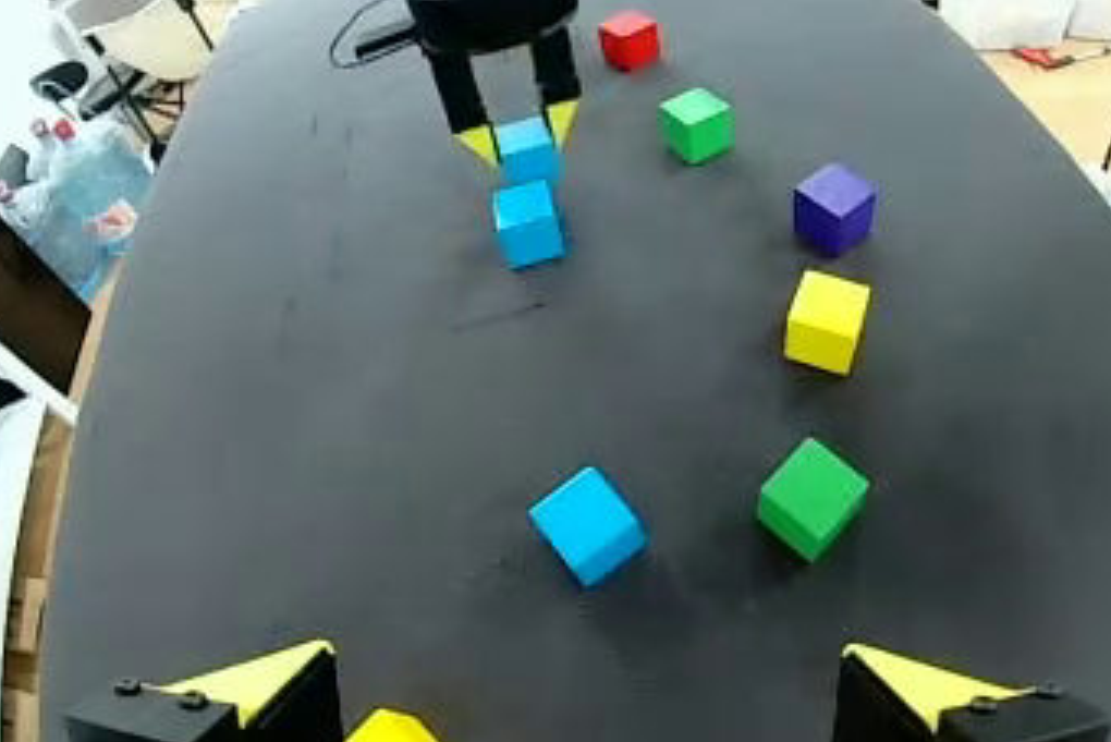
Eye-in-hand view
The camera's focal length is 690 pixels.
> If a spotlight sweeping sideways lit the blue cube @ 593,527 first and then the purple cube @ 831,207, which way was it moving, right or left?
right
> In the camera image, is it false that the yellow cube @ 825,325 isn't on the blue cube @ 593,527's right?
yes
